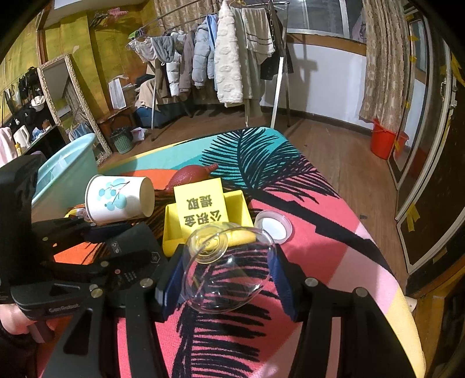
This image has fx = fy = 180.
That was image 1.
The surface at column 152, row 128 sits 66.7 in from the camera.
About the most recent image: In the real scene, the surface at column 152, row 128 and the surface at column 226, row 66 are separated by 50.7 in, point to point.
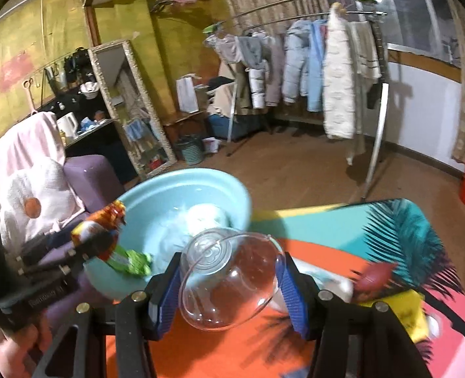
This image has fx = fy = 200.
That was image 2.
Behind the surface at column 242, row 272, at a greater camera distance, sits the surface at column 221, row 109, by 72.1 in.
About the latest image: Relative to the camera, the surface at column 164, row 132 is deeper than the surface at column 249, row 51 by 30.8 in.
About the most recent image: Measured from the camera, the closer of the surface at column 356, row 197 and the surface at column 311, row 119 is the surface at column 356, row 197.
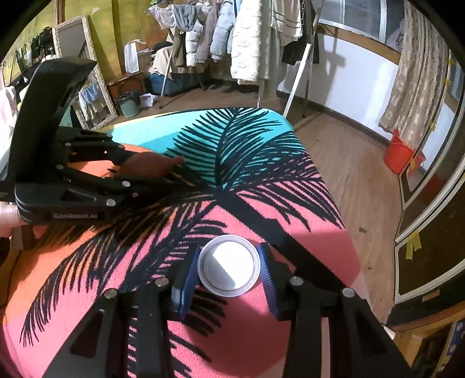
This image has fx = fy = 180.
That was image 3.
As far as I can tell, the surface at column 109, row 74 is 53.3 in from the camera.
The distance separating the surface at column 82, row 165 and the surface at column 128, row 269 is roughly 8.2 in.
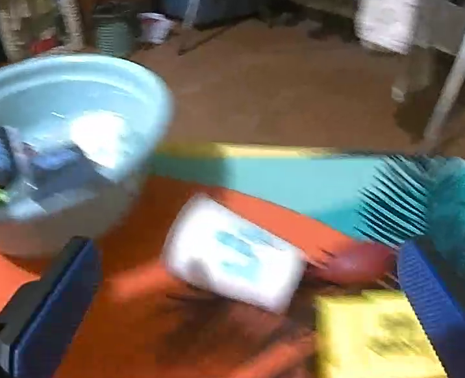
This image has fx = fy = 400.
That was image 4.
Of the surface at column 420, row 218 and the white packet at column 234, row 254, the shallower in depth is the white packet at column 234, row 254.
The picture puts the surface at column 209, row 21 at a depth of 83.2 in.
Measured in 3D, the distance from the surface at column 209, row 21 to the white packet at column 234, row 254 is 82.2 in.
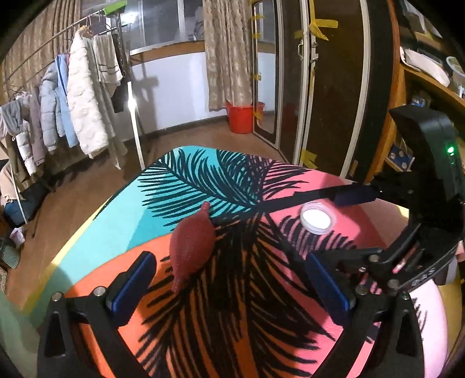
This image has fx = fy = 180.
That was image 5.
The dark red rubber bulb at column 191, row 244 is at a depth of 5.4 in.
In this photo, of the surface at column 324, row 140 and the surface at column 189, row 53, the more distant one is the surface at column 189, row 53.
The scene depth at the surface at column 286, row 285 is 5.3 in.
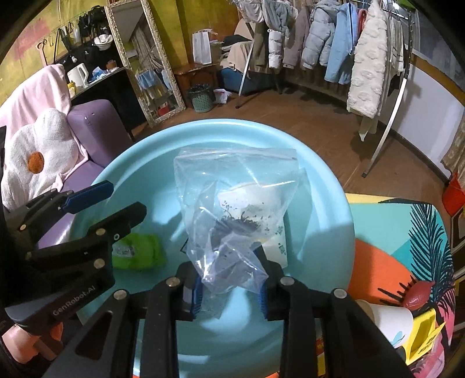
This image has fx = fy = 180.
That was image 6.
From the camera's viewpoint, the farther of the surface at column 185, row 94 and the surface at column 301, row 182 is the surface at column 185, row 94.
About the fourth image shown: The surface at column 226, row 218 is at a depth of 11.6 in.
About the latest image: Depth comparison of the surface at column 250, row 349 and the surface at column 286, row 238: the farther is the surface at column 286, row 238.
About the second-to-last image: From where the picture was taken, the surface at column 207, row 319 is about 4.6 in away.
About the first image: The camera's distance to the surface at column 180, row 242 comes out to 6.8 in.
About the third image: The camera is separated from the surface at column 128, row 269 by 4.8 in.
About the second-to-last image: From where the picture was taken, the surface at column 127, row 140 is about 64.3 in away.
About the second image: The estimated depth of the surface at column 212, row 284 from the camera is 4.5 in.
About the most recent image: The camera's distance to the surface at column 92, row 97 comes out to 37.2 in.
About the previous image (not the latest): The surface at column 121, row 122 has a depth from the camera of 57.7 in.
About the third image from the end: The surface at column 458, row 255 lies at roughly 13.3 in from the camera.
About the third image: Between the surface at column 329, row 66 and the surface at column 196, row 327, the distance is 78.1 in.
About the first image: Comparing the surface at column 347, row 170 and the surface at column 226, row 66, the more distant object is the surface at column 347, row 170.
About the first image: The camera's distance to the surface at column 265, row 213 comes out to 7.6 in.
